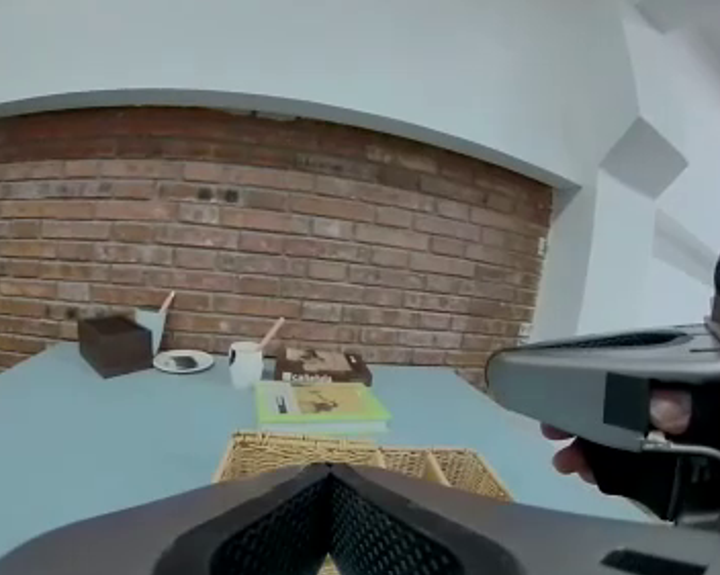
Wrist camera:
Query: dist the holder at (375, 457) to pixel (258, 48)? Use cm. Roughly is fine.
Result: 87
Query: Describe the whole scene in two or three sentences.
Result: A light blue table stands in front of a brick wall set under a white arch. On it are a dark brown box, a plate with something dark on it, a white cup with a stick-like handle poking out, books and a divided wicker basket. Gripper parts show at the bottom, and a gloved hand holds a grey device on the right.
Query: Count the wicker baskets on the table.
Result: There is one wicker basket.
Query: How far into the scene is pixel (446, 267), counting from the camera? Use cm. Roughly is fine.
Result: 97
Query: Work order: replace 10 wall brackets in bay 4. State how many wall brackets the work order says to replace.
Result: 10 wall brackets
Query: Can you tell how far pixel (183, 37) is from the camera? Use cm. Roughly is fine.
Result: 57
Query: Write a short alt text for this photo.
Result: A wicker basket, books, a white cup and other items on a pale blue table by a brick wall.
